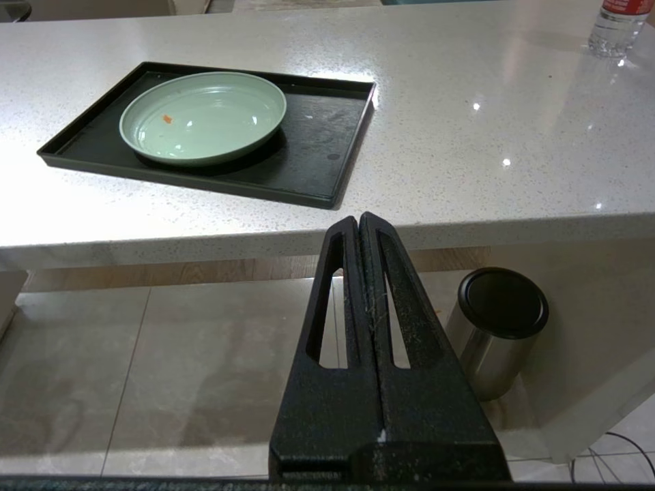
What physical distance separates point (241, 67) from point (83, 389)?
105.1 cm

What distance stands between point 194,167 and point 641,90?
2.091 feet

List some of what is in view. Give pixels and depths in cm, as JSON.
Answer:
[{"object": "orange crumb", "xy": [166, 118], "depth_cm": 56.7}]

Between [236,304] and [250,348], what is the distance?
0.176m

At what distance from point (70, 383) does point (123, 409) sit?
0.629 feet

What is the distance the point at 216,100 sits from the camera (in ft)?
1.964

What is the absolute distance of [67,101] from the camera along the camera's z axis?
60.7cm

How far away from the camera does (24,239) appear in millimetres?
424

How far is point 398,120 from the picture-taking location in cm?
58.3

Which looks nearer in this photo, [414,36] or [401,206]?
[401,206]

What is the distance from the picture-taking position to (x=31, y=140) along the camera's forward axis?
542 millimetres

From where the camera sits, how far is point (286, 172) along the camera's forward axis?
1.636 feet

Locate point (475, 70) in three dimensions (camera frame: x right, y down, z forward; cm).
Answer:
(22.9, -27.0, 67.8)

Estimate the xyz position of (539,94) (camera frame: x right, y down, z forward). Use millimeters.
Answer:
(303, -216, 629)

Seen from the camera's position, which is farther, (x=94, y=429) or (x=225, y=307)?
(x=225, y=307)

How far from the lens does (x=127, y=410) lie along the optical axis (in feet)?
3.936

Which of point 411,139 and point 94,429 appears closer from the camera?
point 411,139

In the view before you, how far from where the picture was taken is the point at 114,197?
0.470m
